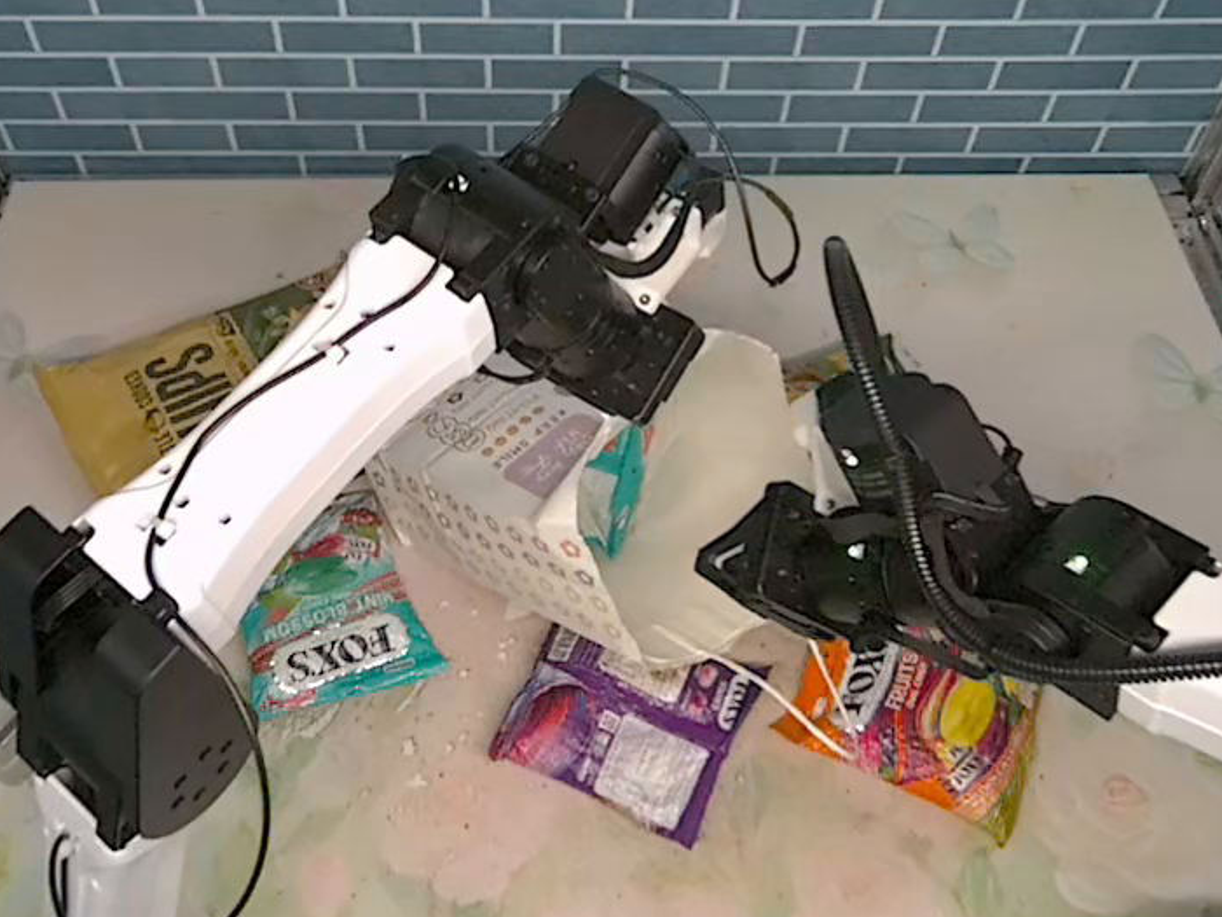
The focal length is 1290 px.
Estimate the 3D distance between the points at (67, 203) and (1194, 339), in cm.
104.8
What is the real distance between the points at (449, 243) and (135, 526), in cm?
16.8
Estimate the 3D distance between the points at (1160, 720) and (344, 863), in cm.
53.3
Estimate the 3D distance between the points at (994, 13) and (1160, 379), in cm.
34.8
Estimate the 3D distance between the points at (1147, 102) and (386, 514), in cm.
80.2
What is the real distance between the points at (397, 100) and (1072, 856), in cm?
81.8
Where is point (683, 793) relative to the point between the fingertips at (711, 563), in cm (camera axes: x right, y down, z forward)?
-1.0, 16.5, 6.6
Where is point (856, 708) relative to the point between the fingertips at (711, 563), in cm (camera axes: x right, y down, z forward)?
11.1, 11.9, 9.9
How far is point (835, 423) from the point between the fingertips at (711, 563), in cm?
19.5
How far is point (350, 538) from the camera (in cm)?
95.2
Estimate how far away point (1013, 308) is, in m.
1.169
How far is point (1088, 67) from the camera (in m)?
1.177
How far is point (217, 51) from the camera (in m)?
1.160
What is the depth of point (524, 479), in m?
0.812
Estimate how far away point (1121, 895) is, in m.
0.834
